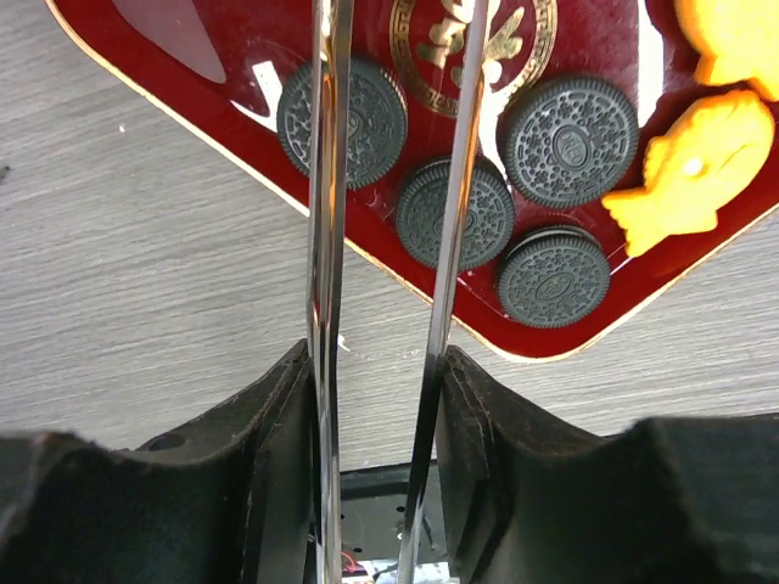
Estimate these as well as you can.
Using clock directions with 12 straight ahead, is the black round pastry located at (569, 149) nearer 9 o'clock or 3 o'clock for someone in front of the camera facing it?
9 o'clock.

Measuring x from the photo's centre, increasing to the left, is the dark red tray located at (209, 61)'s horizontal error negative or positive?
Positive.

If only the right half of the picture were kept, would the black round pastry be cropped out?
No.

